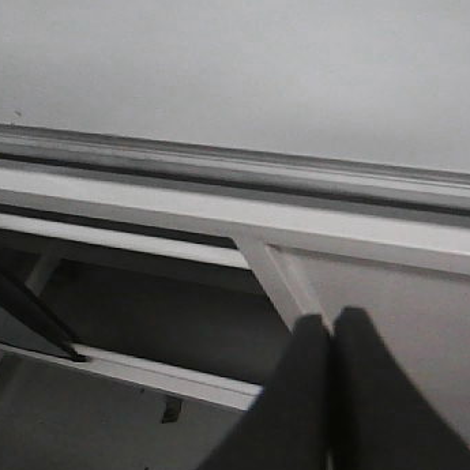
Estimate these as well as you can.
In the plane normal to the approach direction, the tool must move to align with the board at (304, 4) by 0.01 metres left and 0.05 metres up.
